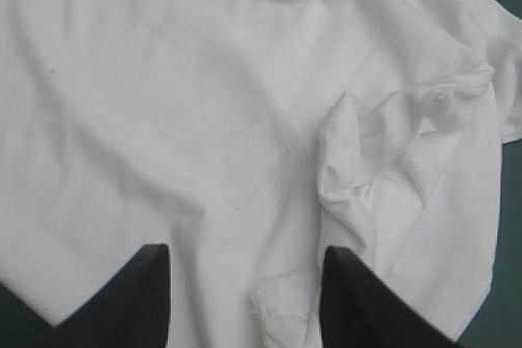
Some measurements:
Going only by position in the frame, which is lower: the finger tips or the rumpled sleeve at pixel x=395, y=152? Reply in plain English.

The finger tips are lower in the frame.

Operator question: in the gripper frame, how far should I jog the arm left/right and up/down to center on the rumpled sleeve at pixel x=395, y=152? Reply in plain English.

It's 0.091 metres to the right and 0.037 metres down.

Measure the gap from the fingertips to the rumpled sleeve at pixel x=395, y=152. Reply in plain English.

0.205 metres.

